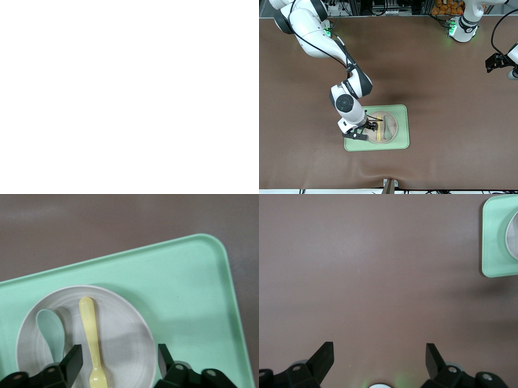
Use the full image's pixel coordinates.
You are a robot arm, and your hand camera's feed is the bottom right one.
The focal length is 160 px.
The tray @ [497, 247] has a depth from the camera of 540 mm.
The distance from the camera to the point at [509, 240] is 520 mm.
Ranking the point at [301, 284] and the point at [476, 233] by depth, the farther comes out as the point at [301, 284].
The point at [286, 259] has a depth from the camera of 610 mm.
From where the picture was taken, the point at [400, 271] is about 589 mm away.
